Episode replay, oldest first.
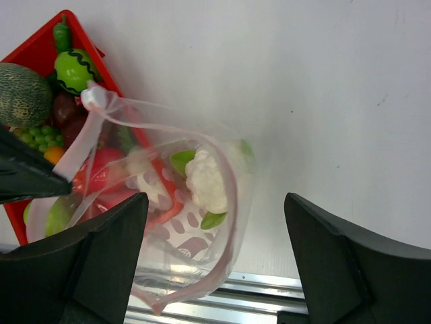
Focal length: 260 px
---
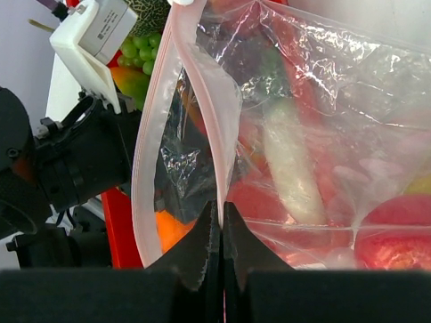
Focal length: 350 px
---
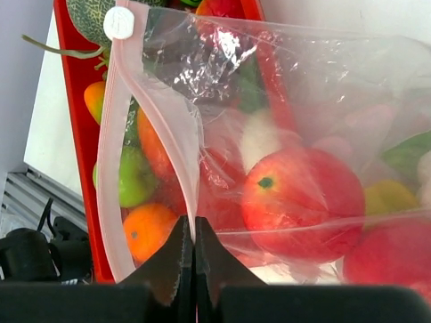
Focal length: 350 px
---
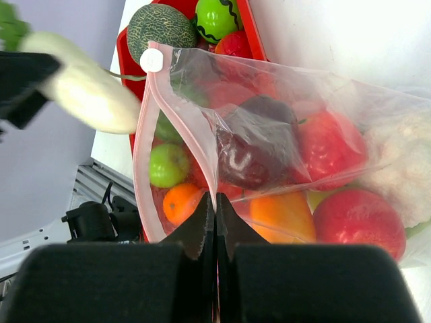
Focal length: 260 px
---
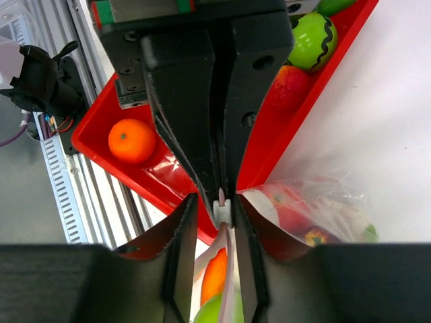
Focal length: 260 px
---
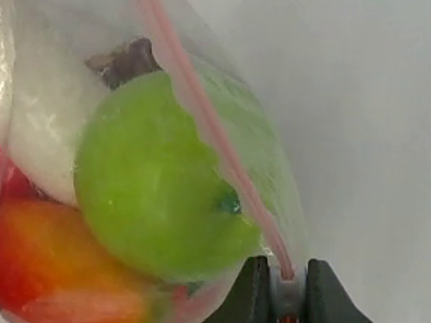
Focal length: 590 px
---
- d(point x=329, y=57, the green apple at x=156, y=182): 316 millimetres
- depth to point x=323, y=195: 449 millimetres
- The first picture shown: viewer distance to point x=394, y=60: 430 millimetres
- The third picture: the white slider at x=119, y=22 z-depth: 169 millimetres
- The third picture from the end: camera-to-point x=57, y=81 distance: 223 millimetres
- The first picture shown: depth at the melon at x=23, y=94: 442 millimetres
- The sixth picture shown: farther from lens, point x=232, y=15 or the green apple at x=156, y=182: point x=232, y=15
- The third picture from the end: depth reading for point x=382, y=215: 243 millimetres
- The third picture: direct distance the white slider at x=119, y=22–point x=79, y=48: 382 millimetres
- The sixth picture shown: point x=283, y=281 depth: 132 millimetres
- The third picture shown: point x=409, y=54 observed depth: 326 millimetres
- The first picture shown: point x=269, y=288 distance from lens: 438 millimetres
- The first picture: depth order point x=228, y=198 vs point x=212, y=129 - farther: point x=212, y=129
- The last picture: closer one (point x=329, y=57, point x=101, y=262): point x=101, y=262
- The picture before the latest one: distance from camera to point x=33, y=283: 31 millimetres
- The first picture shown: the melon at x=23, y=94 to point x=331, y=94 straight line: 521 millimetres
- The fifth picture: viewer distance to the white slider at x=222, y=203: 147 millimetres
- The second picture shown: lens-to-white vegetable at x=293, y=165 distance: 324 millimetres
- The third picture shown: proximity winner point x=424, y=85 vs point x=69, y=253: point x=424, y=85
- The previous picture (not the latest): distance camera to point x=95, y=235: 462 millimetres
